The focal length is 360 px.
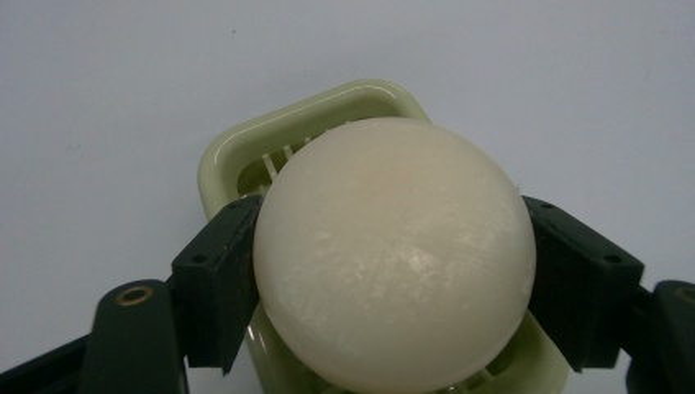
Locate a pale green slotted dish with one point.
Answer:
(328, 123)

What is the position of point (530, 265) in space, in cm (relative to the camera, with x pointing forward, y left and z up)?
(7.4, -3.8, -1.4)

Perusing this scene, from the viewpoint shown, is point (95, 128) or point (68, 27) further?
point (68, 27)

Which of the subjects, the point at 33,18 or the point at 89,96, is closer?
the point at 89,96

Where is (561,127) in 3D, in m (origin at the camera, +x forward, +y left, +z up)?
(0.163, -0.099, 0.032)

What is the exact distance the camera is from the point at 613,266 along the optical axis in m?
0.06

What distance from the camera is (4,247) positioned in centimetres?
14.8

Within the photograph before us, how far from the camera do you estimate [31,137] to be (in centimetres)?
17.0

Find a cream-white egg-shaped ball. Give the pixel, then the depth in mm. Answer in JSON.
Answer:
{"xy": [394, 256], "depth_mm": 68}

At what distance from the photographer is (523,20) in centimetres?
19.0

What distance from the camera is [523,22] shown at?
19.0 cm

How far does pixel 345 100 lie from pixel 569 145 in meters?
0.10

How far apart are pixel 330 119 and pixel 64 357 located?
0.10 metres

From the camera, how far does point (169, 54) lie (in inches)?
7.39

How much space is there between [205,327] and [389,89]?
103 mm

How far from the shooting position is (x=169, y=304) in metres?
0.06

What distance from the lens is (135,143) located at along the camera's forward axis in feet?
0.55

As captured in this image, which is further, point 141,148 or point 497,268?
point 141,148

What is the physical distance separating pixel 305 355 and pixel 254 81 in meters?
0.15
